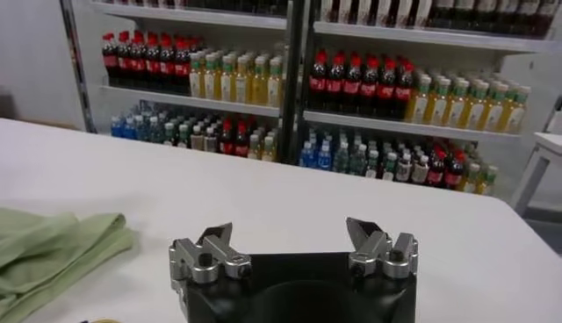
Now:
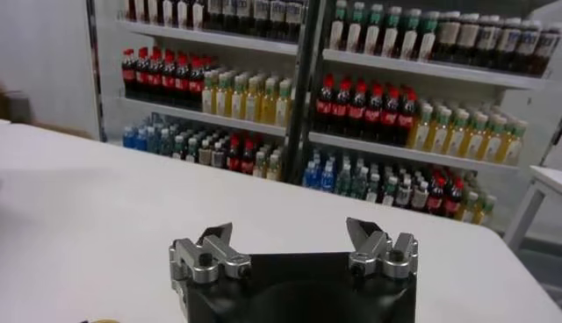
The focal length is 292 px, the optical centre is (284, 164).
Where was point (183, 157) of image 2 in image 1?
[175, 144]
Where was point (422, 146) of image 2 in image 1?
[421, 118]
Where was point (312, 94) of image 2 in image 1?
[304, 71]
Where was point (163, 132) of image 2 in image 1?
[152, 120]
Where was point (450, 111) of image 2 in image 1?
[449, 81]
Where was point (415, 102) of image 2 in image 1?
[413, 73]
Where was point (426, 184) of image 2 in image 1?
[426, 158]
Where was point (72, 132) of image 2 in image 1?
[60, 126]
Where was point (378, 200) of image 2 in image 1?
[378, 176]
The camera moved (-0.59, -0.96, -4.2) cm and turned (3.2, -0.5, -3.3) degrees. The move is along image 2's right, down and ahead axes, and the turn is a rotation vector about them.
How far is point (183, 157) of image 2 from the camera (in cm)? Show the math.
Match in image 1: (175, 144)
Lens distortion: small
Corrected for the turn = (175, 144) rotated by (-3.2, 0.5, 3.3) degrees = (179, 154)
Shift in x = 179 − 183 = -4 px, too small to triangulate
Estimated depth ≈ 152.2 cm
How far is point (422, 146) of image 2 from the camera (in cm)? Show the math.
Match in image 1: (421, 118)
Lens distortion: small
Corrected for the turn = (421, 118) rotated by (-3.2, 0.5, 3.3) degrees = (425, 142)
Shift in y = 142 − 146 = -4 px, too small to triangulate
Estimated depth ≈ 127.3 cm
